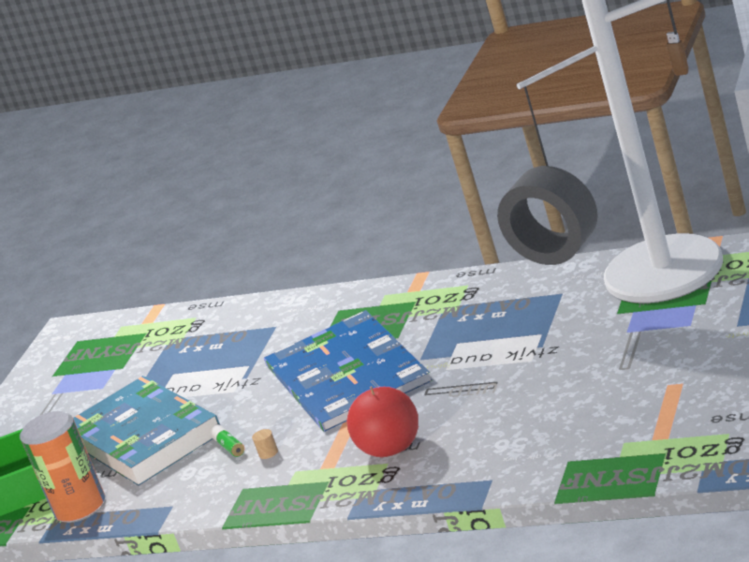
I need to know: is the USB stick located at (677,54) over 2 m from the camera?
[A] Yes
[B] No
[A]

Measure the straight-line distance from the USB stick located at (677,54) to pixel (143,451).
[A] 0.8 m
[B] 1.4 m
[A]

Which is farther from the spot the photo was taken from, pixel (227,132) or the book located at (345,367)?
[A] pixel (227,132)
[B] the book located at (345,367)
[A]

